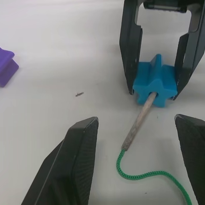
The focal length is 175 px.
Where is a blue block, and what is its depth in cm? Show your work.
Location: (154, 86)
Edge pixels: (133, 84), (175, 78)
Span in pixels = √((175 - 133)² + (84 - 78)²) = 42 px
Actual span ≈ 3.0 cm
Depth = focal length · actual span / span in pixels = 175 · 3.0 / 42 = 12.5 cm
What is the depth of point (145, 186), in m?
0.102
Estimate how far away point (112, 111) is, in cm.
13.4
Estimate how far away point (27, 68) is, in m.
0.172
